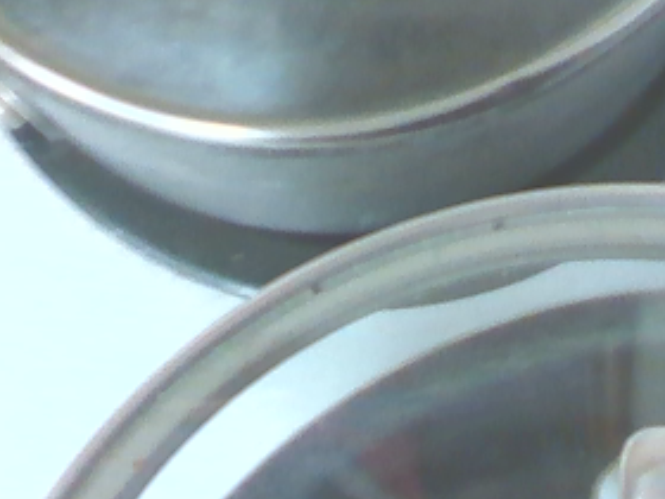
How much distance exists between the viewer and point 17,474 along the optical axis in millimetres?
314

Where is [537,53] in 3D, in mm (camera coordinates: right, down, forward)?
(31, -30, 219)

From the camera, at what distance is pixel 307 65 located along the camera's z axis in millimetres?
221

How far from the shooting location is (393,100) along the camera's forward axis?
0.219 meters

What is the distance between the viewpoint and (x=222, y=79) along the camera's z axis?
0.222 m

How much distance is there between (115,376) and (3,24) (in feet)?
0.363

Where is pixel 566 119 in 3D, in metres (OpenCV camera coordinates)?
(0.042, -0.023, 0.257)

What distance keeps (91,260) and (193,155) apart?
9.4 centimetres

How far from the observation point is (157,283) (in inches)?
12.53

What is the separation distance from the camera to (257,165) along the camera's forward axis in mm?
234

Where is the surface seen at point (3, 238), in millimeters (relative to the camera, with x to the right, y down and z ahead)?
(-73, -2, 321)

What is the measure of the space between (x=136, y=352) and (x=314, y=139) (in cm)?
11.1

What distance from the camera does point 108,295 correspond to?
31.8 centimetres

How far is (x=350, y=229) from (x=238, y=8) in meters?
0.073

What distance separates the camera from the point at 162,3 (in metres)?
0.225

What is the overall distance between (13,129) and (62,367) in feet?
0.175

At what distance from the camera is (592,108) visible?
26.3cm

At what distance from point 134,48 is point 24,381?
0.117 metres
